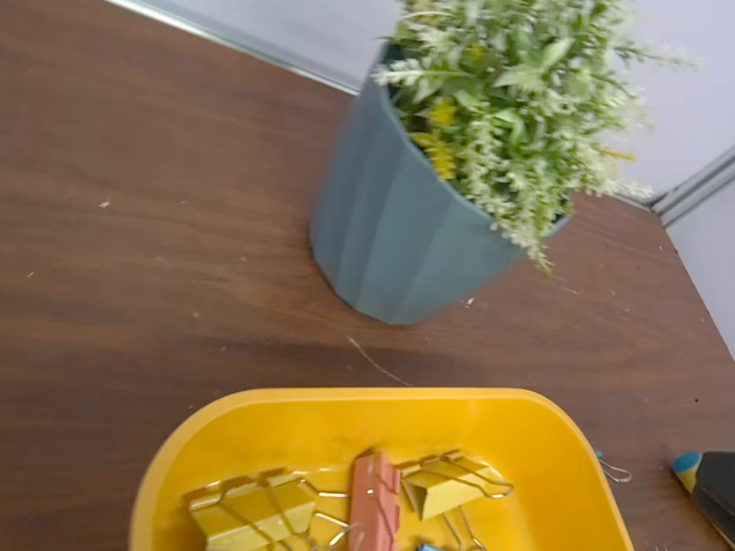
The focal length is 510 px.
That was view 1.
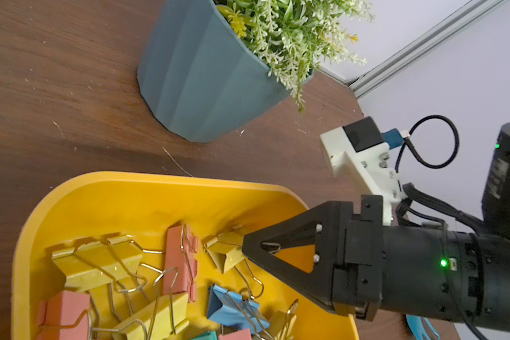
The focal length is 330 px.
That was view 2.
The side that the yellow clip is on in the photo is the left.
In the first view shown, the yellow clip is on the left.
